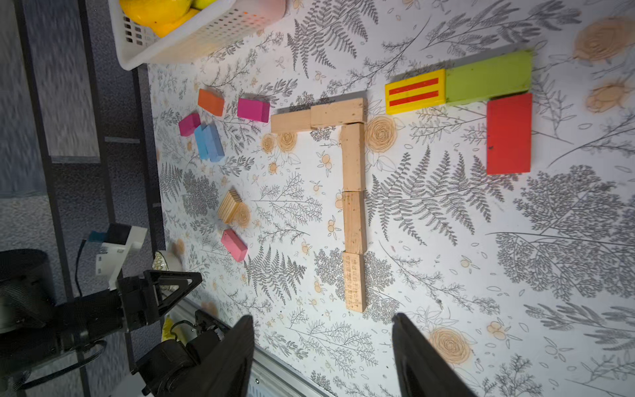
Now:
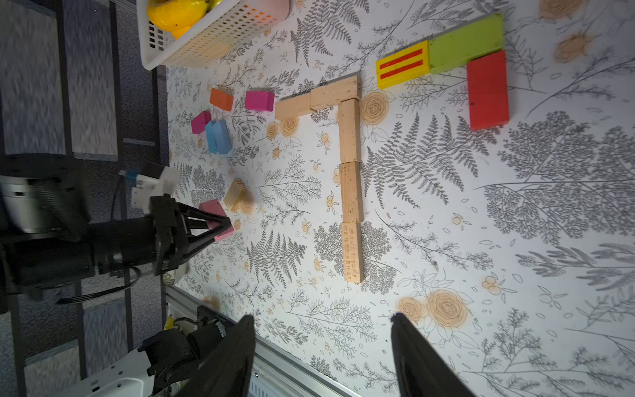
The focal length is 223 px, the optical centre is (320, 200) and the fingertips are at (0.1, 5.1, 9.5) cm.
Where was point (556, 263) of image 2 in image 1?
[564, 318]
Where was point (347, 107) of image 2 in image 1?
[351, 132]
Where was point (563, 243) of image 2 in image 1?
[574, 300]
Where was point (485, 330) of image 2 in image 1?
[486, 370]
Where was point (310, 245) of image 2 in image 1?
[310, 267]
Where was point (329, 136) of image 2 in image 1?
[330, 157]
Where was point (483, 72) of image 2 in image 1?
[505, 113]
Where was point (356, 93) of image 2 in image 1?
[362, 117]
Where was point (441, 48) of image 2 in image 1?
[459, 81]
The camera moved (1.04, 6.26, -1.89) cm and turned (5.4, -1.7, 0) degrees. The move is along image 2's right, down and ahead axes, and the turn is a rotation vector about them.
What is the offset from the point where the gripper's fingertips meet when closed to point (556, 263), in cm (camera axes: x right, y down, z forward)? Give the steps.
In image 1: (564, 318)
Lens distortion: small
With the camera's turn undone = (564, 318) rotated by (-5.4, 1.7, 0) degrees = (594, 351)
Disparity in y = 351 - 263 = 88 px
Pixels from centre = 351 - 200 = 151 px
Depth = (focal length * move down - pixels from centre * move ahead) / disparity = (223 * 6.26 - 151 * (-1.89)) / 88 = (1395.98 - (-285.39)) / 88 = 1681.37 / 88 = 19.1 cm
Right of the camera ≈ 20.3 cm
Down from the camera ≈ 5.1 cm
From the fingertips = (right, down, depth) - fingertips = (20.3, 5.1, 19.1) - (0.1, 5.1, 9.5) = (20.2, 0.0, 9.6) cm
If I closed now, would that point be between the fingertips? no
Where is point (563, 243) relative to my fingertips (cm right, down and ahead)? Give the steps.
In image 1: (574, 300)
Lens distortion: small
With the camera's turn undone = (574, 300) rotated by (-5.4, 1.7, 0) degrees = (603, 331)
Disparity in y = 331 - 243 = 88 px
Pixels from centre = 331 - 200 = 131 px
Depth = (focal length * move down - pixels from centre * move ahead) / disparity = (223 * 6.26 - 131 * (-1.89)) / 88 = (1395.98 - (-247.59)) / 88 = 1643.57 / 88 = 18.7 cm
Right of the camera ≈ 20.5 cm
Down from the camera ≈ 3.4 cm
From the fingertips = (right, down, depth) - fingertips = (20.5, 3.4, 18.7) - (0.1, 5.1, 9.5) = (20.4, -1.7, 9.2) cm
If I closed now, would that point be between the fingertips? no
